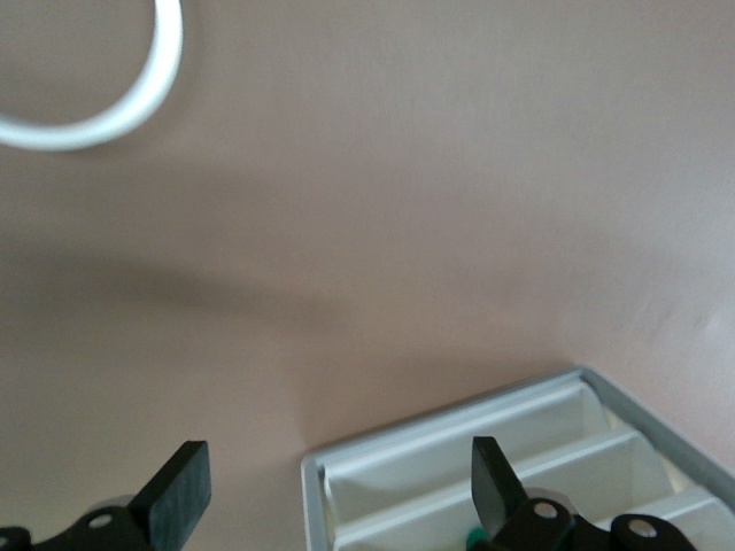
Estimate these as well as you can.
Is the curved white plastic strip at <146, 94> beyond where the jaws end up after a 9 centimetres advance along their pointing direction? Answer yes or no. yes
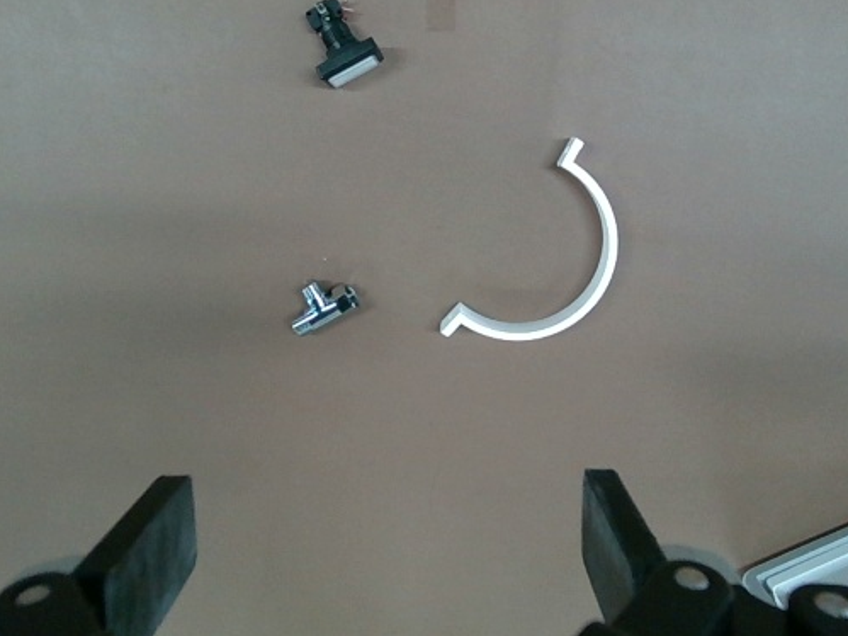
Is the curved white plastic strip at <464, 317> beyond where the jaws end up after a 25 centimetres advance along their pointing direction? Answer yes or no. yes
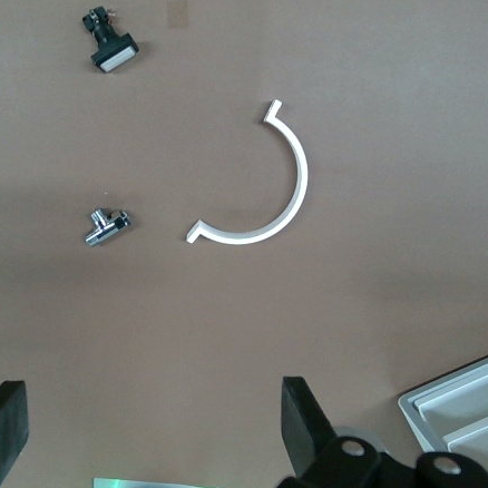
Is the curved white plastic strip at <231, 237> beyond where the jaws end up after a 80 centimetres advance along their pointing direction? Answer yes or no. no
